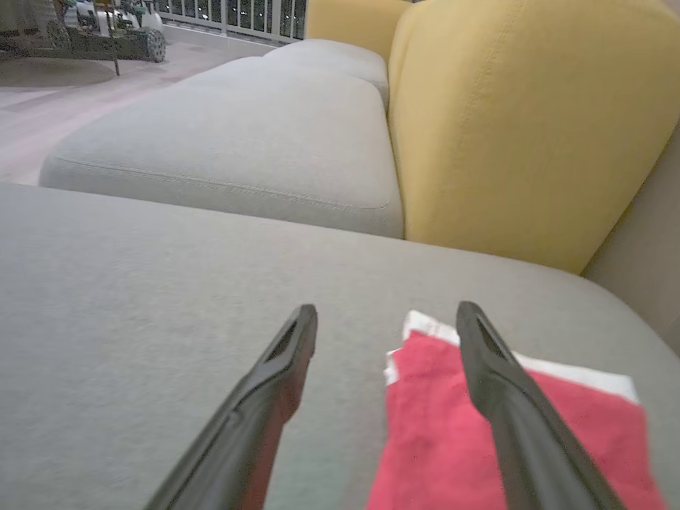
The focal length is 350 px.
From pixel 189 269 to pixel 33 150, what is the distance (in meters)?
1.443

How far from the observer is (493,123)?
445 millimetres

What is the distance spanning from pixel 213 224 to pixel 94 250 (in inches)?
4.02

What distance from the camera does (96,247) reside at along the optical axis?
30.9 cm

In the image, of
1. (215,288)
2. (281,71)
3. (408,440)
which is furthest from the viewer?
(281,71)

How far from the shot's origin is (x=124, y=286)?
0.270 metres

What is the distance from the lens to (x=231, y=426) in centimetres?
6.9

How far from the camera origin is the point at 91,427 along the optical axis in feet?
0.602

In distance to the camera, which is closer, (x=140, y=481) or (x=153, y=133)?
(x=140, y=481)

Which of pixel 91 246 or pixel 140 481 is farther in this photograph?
pixel 91 246

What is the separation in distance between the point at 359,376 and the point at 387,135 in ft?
2.572

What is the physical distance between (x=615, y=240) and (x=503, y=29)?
1.175ft

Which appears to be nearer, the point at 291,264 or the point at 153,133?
the point at 291,264

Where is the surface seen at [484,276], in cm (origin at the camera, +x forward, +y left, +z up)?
(37.1, -15.9, -2.4)

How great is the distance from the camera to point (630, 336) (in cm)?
32.9

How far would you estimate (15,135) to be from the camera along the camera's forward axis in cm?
140.8

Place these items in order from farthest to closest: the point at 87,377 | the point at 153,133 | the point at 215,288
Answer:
1. the point at 153,133
2. the point at 215,288
3. the point at 87,377

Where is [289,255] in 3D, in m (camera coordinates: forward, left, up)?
(0.340, 0.047, -0.001)

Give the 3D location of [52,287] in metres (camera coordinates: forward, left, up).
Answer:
(0.260, 0.200, -0.023)

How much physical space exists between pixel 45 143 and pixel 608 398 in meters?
1.780

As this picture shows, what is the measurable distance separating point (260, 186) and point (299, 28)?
12.102 feet

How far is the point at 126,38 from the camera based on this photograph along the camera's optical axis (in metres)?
2.549

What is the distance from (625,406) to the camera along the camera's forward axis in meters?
0.180
